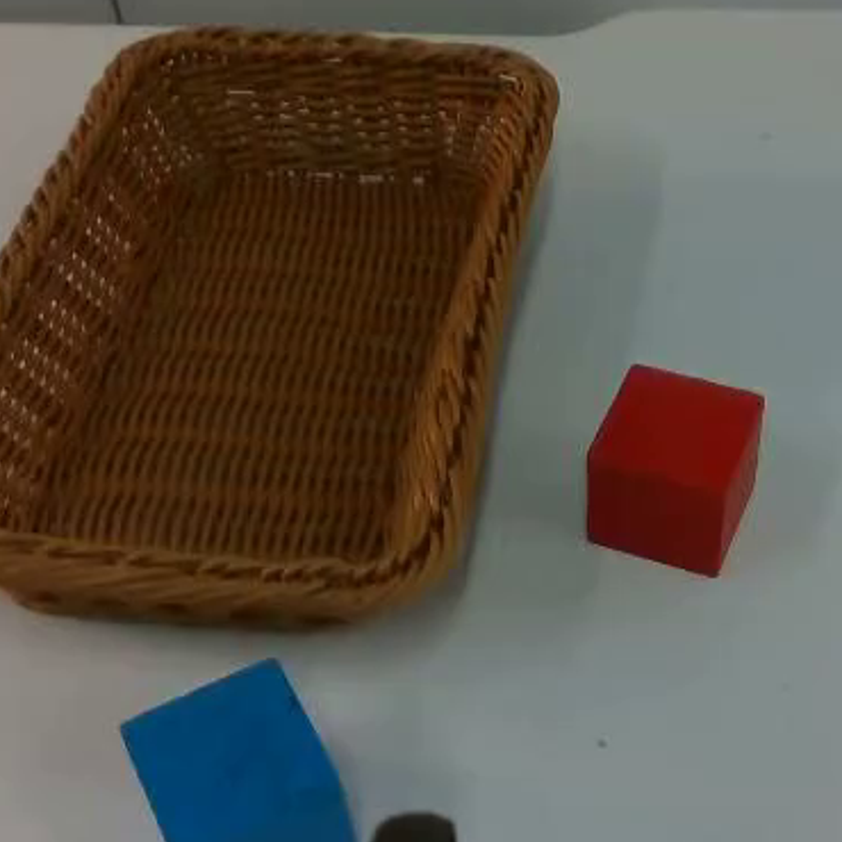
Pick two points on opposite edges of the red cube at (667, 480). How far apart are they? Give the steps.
Actual size ≈ 6.6 cm
Opposite edges: (645, 559), (697, 378)
Size in the image = sqrt((697 - 645)^2 + (559 - 378)^2) = 188 px
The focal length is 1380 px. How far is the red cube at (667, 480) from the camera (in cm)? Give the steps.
Distance = focal length * actual size / size in the image = 1380 * 6.6 / 188 = 48.4 cm
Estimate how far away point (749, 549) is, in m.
0.493
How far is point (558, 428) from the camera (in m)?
0.535
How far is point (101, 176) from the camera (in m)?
0.556
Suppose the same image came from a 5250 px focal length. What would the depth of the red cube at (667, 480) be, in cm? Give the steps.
Distance = focal length * actual size / size in the image = 5250 * 6.6 / 188 = 184.3 cm
